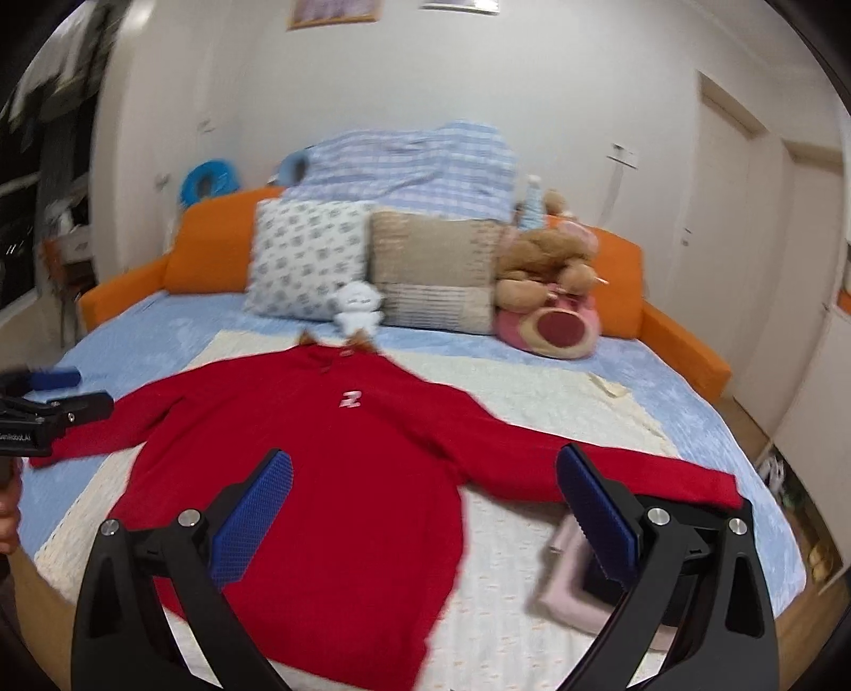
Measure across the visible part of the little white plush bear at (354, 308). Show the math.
Real size ≈ 11.4 cm
Edges: (338, 309), (377, 307)
Apparent size = √((377 − 338)² + (309 − 307)²) = 39 px
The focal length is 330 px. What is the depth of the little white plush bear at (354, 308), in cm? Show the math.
Depth = focal length × real size / apparent size = 330 × 11.4 / 39 = 96.5 cm
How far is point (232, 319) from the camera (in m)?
0.928
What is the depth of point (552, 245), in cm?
91.2
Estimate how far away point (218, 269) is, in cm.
103.3
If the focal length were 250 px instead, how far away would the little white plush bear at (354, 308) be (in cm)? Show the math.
Depth = focal length × real size / apparent size = 250 × 11.4 / 39 = 73.1 cm
